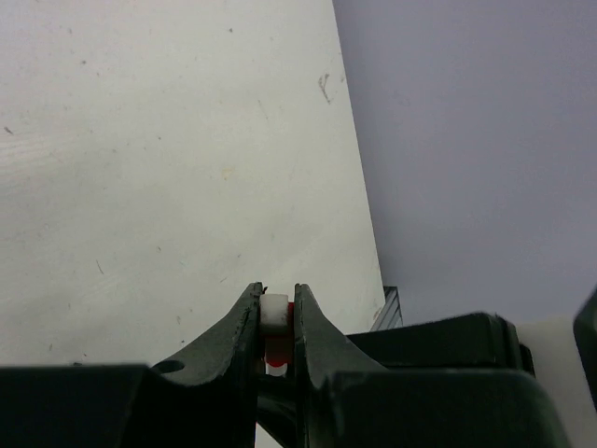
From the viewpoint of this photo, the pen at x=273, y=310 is 12 cm away.
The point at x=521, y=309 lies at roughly 69 cm from the camera.
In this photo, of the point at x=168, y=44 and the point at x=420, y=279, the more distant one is the point at x=420, y=279.
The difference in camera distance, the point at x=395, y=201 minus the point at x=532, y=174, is 13 cm.
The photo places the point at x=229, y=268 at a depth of 38 cm.
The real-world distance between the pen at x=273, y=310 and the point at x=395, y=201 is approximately 64 cm.
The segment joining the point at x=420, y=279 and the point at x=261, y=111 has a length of 51 cm.
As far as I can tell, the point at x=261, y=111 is 43 cm from the camera.
